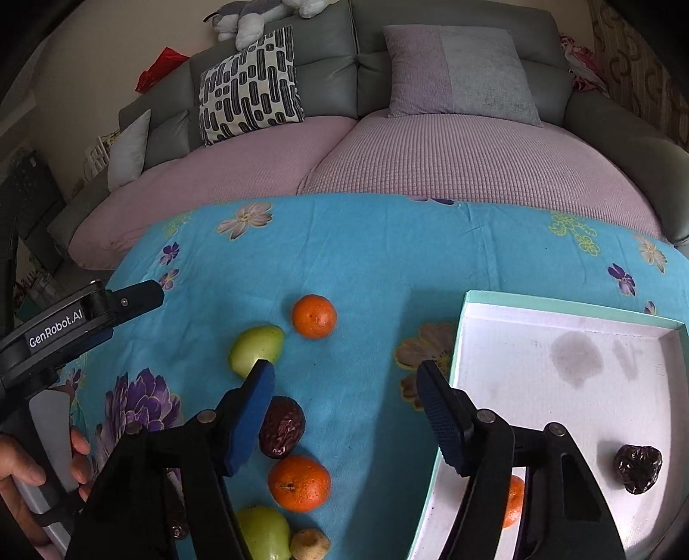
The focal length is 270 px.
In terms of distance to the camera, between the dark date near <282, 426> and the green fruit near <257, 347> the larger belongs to the green fruit.
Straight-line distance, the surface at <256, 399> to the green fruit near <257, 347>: 10.3 cm.
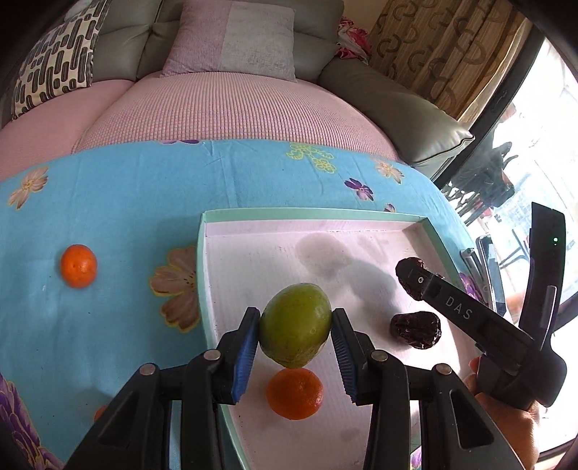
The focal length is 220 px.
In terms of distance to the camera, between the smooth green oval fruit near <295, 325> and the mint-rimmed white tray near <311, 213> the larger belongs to the mint-rimmed white tray.
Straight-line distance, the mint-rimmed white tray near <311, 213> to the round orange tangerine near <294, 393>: 15.0 cm.
